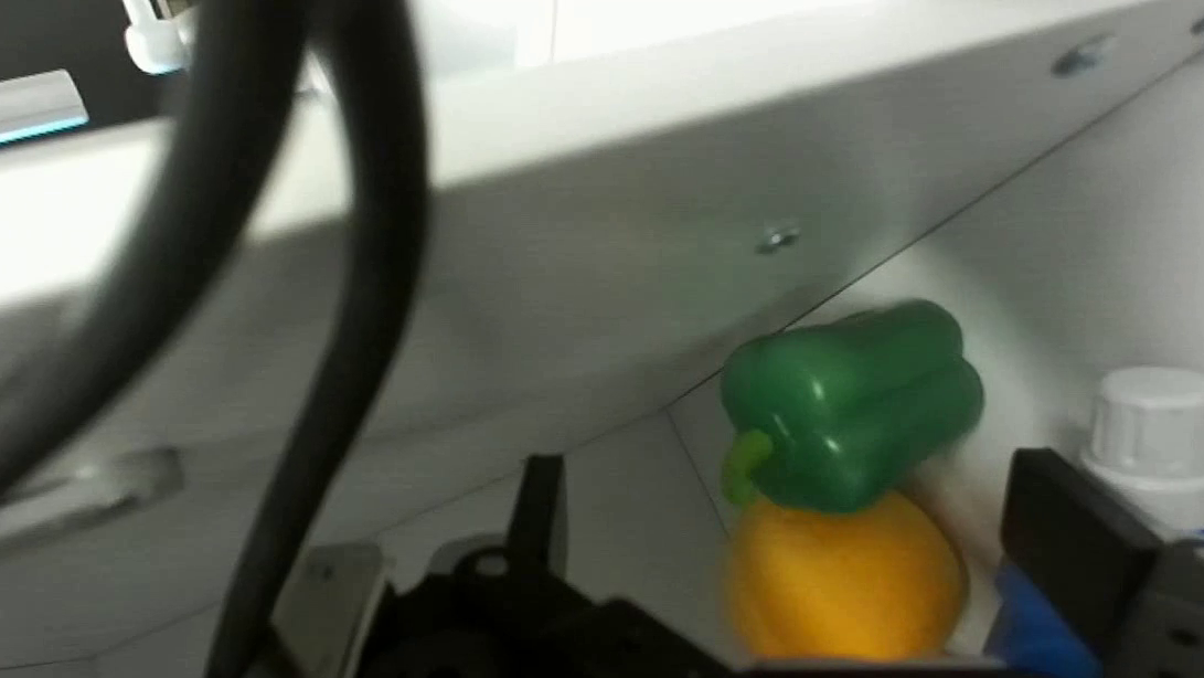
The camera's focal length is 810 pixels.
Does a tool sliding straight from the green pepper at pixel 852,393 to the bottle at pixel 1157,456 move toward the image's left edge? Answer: No.
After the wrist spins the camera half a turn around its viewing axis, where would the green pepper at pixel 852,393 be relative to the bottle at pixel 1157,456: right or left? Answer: Right.
